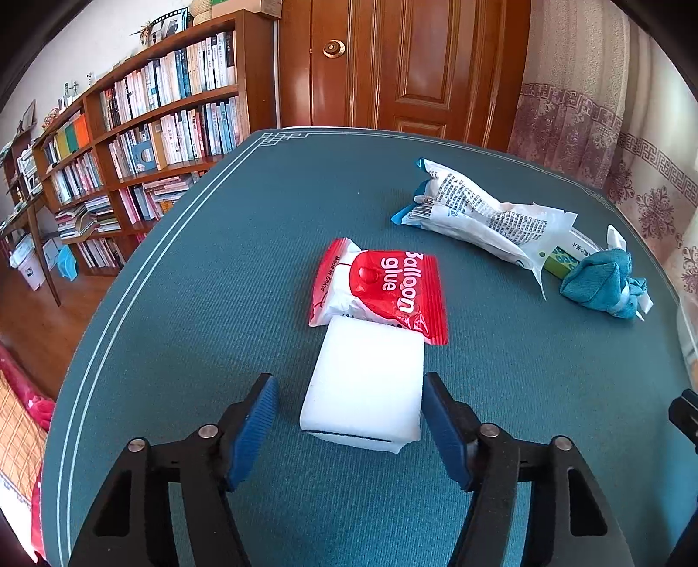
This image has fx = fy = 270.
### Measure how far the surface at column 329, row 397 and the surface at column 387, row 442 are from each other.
Approx. 1.2 inches

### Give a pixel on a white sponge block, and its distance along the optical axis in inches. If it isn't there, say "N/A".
column 367, row 375, 4.1 inches

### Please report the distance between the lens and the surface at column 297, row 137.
Approx. 14.5 inches

